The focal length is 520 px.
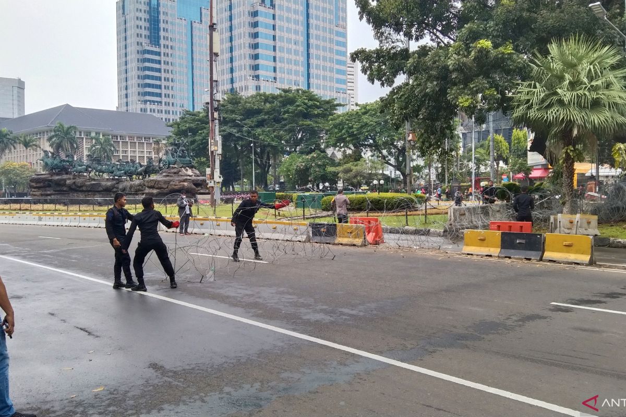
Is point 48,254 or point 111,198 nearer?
point 48,254

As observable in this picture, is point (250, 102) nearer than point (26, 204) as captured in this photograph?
No

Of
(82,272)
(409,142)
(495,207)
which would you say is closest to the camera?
(82,272)

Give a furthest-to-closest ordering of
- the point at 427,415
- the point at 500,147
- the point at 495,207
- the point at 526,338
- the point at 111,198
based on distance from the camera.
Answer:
the point at 500,147 > the point at 111,198 > the point at 495,207 > the point at 526,338 > the point at 427,415

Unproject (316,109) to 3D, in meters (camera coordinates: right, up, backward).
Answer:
(0.47, 13.73, -72.06)

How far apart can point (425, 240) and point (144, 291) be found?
11.2 metres

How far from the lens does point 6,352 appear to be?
4.12m

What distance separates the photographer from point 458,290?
971 cm

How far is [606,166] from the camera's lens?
40125mm

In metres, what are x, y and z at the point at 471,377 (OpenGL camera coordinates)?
(1.57, -1.68, -5.16)

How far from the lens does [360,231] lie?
17.8 metres

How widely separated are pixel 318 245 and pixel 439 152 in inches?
300

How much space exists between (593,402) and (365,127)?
5852cm

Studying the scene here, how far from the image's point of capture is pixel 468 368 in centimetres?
542

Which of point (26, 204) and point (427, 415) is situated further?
point (26, 204)

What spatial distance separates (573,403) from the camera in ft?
14.9

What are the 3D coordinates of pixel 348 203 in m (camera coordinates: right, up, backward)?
(1.34, 0.19, -19.39)

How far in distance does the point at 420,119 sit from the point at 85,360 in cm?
1736

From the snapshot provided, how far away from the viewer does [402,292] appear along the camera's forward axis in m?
9.55

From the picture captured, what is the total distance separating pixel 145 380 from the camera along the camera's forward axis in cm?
528

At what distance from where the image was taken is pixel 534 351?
598cm

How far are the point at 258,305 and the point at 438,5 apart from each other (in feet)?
56.0

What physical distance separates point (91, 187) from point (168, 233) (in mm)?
31691
